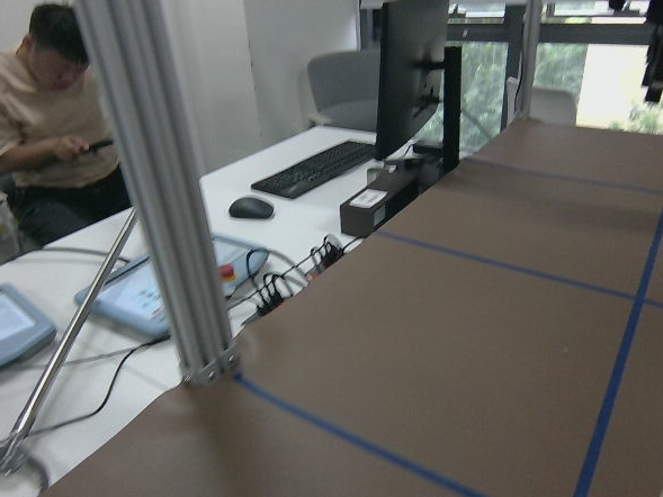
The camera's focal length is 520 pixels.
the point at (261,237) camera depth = 106.0 centimetres.
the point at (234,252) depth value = 96.8 centimetres.
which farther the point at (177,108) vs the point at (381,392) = The point at (381,392).
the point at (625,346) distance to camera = 59.4 centimetres.
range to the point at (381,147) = 106.2 centimetres.
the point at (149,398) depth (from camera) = 68.5 centimetres.
